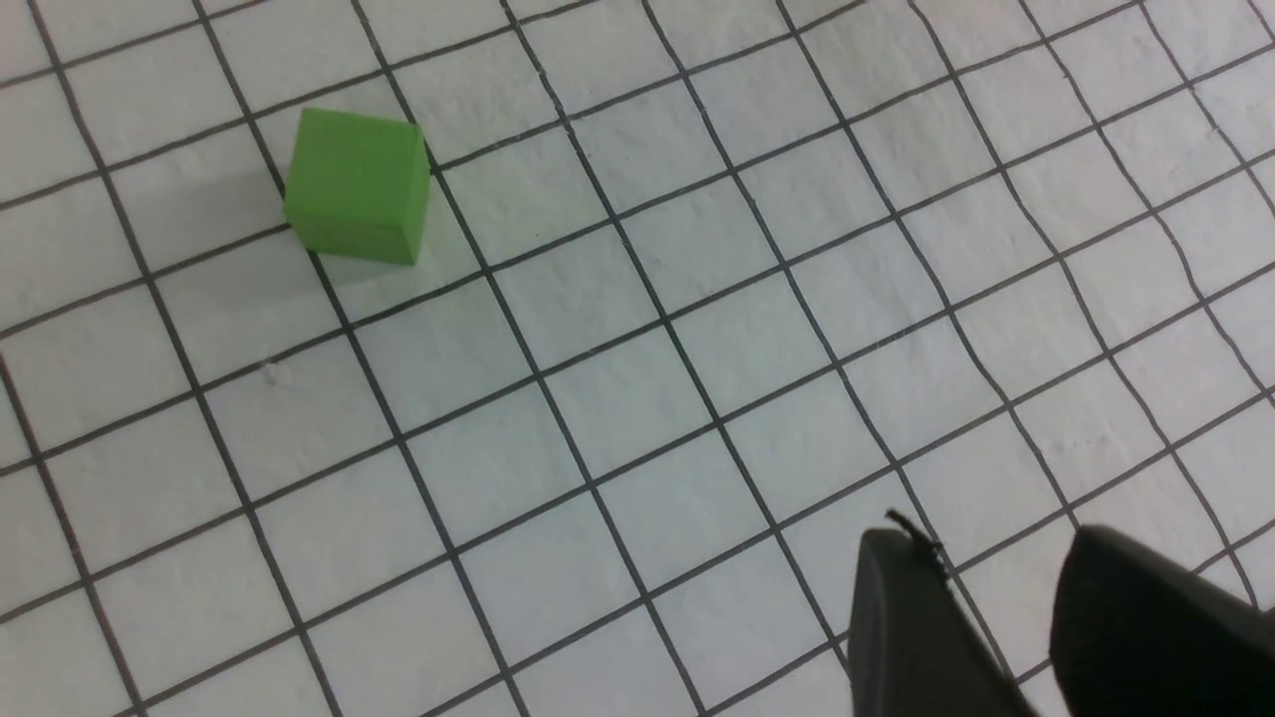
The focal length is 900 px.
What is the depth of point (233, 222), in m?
0.29
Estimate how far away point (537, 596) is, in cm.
28.5
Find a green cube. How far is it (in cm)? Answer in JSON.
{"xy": [359, 183], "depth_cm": 26.6}
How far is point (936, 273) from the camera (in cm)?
33.6
